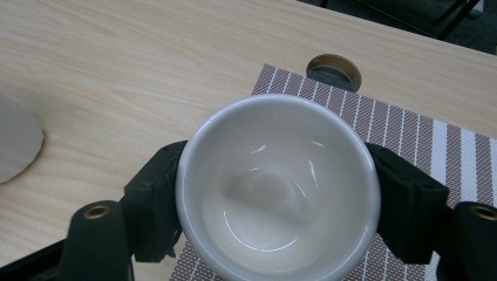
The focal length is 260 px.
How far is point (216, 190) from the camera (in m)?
0.096
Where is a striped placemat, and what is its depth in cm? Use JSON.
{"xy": [450, 152], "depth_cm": 20.0}
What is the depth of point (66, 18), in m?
0.246
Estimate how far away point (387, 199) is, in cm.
7.7
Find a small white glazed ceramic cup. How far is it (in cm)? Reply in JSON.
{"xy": [278, 190], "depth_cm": 10.1}
